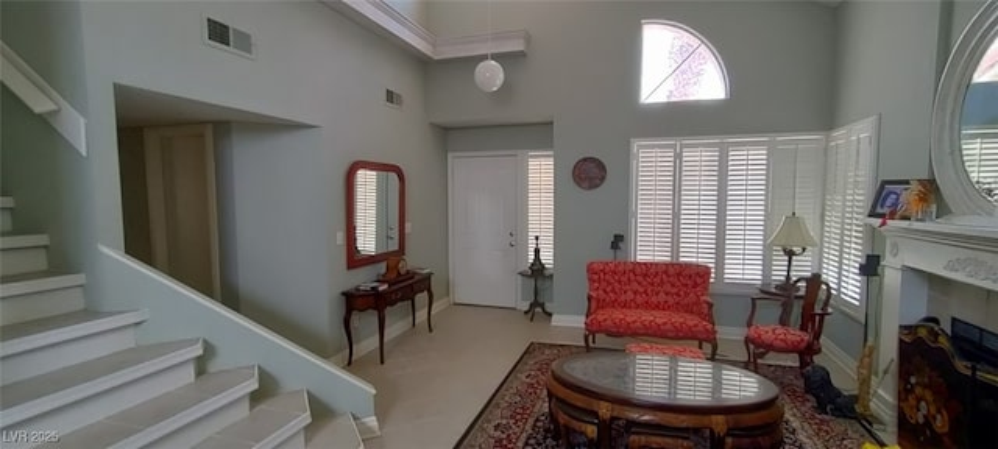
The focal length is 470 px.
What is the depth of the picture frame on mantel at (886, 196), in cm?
326.4
